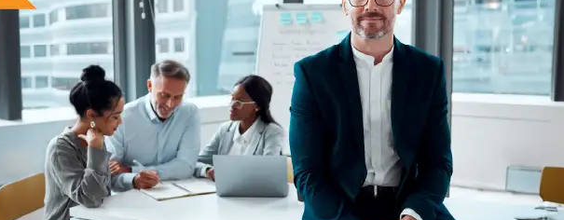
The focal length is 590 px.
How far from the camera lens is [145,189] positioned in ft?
7.98

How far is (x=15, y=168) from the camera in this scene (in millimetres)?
3354

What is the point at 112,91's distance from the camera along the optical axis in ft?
7.56

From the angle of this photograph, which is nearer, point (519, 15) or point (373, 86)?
point (373, 86)

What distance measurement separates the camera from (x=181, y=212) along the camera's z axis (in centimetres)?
214

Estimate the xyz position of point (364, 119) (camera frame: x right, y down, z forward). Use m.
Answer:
(0.24, 0.03, 1.76)

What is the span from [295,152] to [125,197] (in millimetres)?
857

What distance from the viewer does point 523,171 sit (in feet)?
16.3

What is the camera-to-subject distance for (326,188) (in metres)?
1.76

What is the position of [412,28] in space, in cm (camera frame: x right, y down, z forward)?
(113, -71, 519)

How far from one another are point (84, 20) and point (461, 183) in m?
3.42

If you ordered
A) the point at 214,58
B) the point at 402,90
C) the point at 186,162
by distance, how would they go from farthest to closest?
the point at 214,58 > the point at 186,162 > the point at 402,90

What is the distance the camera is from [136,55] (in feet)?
13.6

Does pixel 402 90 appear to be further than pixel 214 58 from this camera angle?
No

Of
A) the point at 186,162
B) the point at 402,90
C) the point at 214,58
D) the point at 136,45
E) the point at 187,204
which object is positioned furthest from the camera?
the point at 214,58

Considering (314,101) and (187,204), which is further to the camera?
(187,204)

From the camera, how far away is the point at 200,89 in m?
4.88

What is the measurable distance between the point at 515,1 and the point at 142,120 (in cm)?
377

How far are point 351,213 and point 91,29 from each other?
289cm

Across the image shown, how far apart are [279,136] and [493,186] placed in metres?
2.91

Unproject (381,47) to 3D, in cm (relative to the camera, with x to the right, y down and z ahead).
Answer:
(29, -18, 175)

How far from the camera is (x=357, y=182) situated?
5.70 ft

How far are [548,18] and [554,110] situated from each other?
836mm
